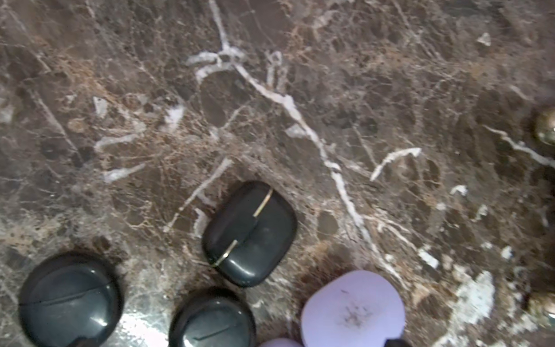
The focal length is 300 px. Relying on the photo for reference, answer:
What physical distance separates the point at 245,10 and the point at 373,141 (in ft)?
0.369

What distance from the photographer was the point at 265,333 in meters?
0.187

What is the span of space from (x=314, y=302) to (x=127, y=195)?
12.3 centimetres

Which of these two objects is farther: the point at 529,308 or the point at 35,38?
the point at 529,308

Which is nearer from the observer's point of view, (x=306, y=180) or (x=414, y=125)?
(x=306, y=180)

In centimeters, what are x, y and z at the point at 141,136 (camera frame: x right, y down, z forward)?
(-7.7, -2.0, 16.1)

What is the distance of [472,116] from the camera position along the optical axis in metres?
0.233

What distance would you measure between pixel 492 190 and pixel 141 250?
246 mm

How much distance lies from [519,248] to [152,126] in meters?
0.274

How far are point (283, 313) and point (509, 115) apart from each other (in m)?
0.211

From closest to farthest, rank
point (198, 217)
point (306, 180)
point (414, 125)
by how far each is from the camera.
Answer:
1. point (198, 217)
2. point (306, 180)
3. point (414, 125)

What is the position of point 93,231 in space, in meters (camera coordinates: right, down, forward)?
(-0.103, 0.030, 0.153)

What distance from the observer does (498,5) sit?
0.240 metres

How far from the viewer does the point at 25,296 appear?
12.7 cm

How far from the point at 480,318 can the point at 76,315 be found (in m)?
0.266

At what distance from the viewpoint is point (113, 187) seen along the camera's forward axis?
15.6cm

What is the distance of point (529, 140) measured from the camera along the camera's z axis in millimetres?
249

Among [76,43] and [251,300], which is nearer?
[76,43]

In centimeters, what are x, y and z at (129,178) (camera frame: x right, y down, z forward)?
(-8.4, 0.3, 15.9)

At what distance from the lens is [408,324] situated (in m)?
0.216

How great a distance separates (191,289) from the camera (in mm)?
171

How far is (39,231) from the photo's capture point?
14.4 cm

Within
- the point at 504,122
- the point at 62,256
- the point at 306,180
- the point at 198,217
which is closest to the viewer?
the point at 62,256
